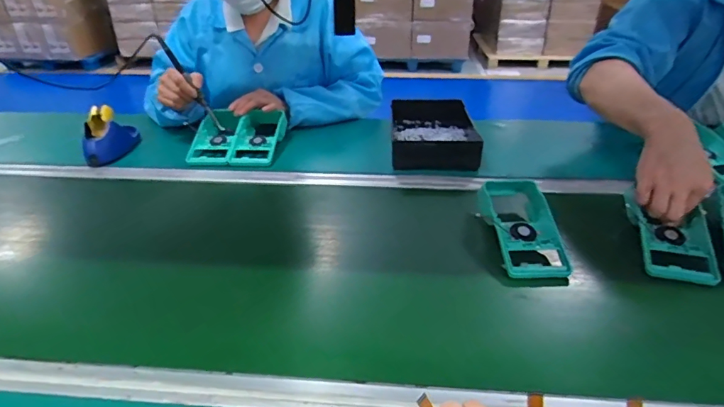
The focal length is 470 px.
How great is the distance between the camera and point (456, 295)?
2.570 feet

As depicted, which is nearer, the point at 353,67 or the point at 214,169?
the point at 214,169

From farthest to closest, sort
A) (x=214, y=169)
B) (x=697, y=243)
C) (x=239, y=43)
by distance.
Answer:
(x=239, y=43), (x=214, y=169), (x=697, y=243)

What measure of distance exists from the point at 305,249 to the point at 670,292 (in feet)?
1.866

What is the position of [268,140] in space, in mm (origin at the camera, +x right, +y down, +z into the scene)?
(-186, -126, 925)

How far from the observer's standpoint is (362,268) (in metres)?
0.847

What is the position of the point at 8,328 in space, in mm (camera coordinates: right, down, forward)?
(-794, 281, 1044)

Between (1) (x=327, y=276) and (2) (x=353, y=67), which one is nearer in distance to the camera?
(1) (x=327, y=276)

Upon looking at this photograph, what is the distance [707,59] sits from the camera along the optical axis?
36.25 inches

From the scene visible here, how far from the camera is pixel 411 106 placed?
1.032 meters

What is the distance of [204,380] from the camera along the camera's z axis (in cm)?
44.8

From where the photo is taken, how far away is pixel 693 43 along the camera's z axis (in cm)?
90.1

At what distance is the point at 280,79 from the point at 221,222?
0.369 metres

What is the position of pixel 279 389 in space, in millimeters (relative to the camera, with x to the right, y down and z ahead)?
(-77, 174, 435)

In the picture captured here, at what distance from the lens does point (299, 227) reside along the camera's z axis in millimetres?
856

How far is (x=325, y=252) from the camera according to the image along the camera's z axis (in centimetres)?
86.1

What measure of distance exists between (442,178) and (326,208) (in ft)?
0.694

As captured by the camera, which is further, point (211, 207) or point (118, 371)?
point (211, 207)

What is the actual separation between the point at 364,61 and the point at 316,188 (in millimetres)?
430

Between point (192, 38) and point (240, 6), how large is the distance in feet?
0.559

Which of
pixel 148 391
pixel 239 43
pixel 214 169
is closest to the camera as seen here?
pixel 148 391

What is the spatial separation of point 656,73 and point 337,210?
2.027 feet

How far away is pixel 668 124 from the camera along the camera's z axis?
64.5cm
